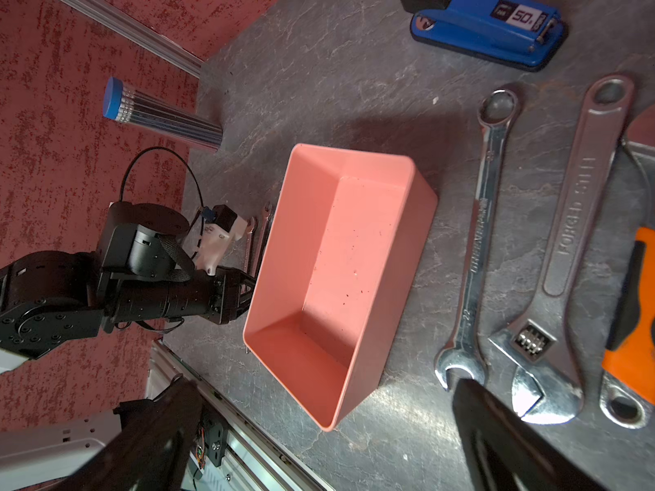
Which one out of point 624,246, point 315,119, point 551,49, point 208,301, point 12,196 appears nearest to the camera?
point 624,246

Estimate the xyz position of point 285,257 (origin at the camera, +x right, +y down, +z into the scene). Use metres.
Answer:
(-0.053, 0.014, 0.349)

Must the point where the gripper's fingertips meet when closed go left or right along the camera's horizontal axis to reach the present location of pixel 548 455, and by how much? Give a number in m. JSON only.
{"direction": "right", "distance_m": 0.053}

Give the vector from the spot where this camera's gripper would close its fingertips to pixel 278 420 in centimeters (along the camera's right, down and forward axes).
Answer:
(-7.0, 19.0, 31.0)

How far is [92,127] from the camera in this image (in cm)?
61.8

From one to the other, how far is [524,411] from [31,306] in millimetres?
408

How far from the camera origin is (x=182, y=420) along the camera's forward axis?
0.287ft

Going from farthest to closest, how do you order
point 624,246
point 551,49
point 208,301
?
point 208,301, point 551,49, point 624,246

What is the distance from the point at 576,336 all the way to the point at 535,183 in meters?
0.12

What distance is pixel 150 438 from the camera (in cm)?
7.1

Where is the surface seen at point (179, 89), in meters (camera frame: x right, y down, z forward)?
(-0.413, -0.405, 0.750)

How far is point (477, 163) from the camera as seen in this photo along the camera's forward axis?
26.6cm

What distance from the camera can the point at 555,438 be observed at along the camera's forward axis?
21.3 cm

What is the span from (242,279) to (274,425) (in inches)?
8.26

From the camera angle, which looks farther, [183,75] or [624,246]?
[183,75]

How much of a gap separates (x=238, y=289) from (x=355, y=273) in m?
0.16

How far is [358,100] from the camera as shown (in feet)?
1.21

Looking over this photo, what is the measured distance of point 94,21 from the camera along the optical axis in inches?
23.78

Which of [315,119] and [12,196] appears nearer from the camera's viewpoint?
[315,119]

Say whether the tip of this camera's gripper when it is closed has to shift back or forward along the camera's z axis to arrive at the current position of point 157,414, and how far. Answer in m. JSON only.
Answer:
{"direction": "back", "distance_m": 0.020}

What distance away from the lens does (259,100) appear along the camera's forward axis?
52.7 centimetres

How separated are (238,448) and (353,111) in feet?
1.71

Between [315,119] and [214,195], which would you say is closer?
[315,119]

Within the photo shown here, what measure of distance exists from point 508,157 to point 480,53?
10.1 centimetres

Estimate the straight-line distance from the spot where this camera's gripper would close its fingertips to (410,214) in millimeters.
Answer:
177

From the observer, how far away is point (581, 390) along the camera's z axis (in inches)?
7.78

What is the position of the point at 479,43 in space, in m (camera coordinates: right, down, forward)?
(0.146, -0.182, 0.265)
